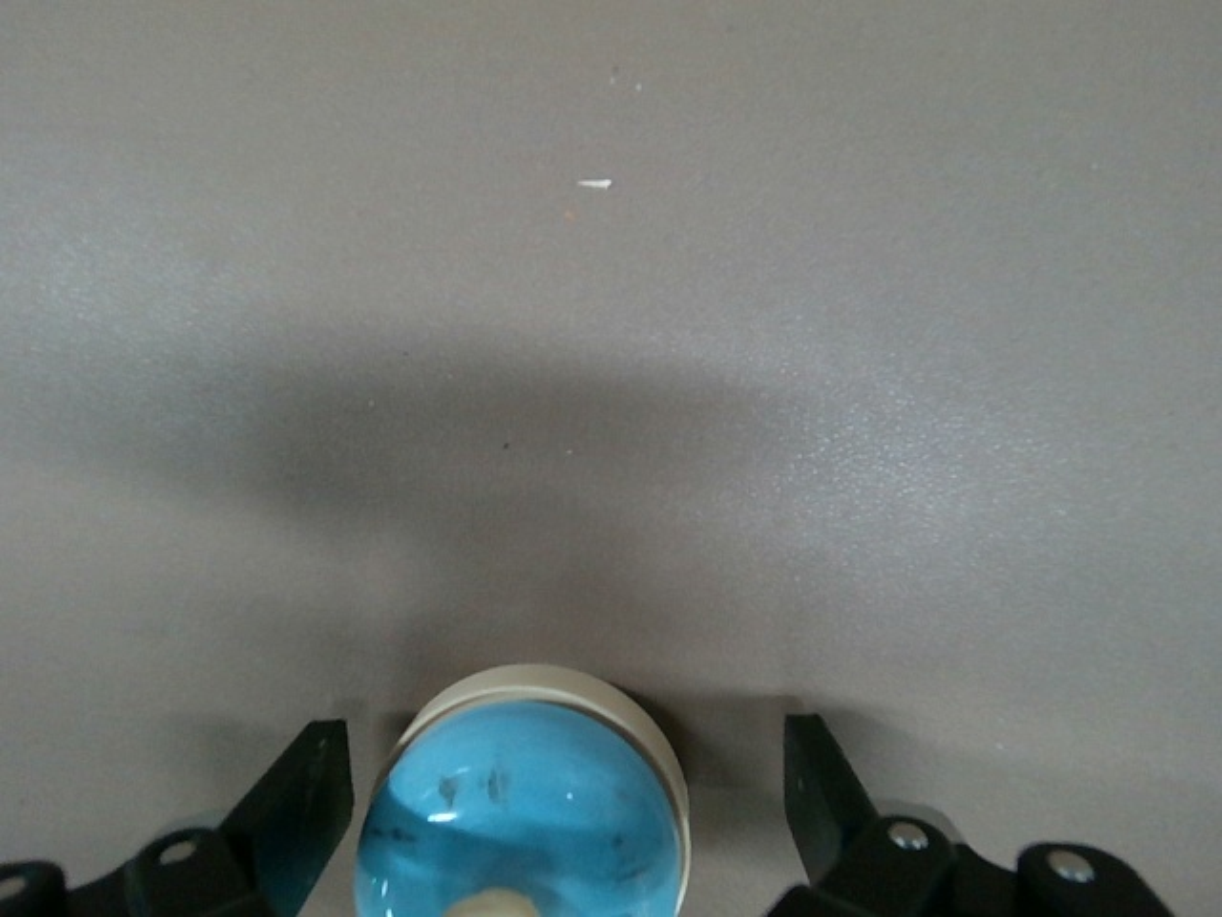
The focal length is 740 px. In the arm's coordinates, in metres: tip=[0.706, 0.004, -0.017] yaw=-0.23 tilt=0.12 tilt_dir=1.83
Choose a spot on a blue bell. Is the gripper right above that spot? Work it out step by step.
Blue bell: pixel (524, 795)
Spot straight below the gripper: (566, 730)
Error right in the image ~ -0.002 m
Error up in the image ~ 0.006 m (as if seen from straight overhead; perspective puts the point's pixel below the landing spot)
Image right, in the arm's axes = (cos(yaw), sin(yaw)) = (cos(-0.23), sin(-0.23)) = (0.974, -0.228)
Image up, in the arm's axes = (-sin(yaw), cos(yaw)) = (0.228, 0.974)
Move = error right * image right + error up * image up = -0.002 * (0.974, -0.228) + 0.006 * (0.228, 0.974) = (-0.001, 0.006) m
Goal = tip + move = (0.706, 0.004) + (-0.001, 0.006) = (0.705, 0.010) m
Distance to move = sqrt((-0.001)**2 + 0.006**2) = 0.006 m
Lined up (within 0.02 m)? 0.006 < 0.02, so yes
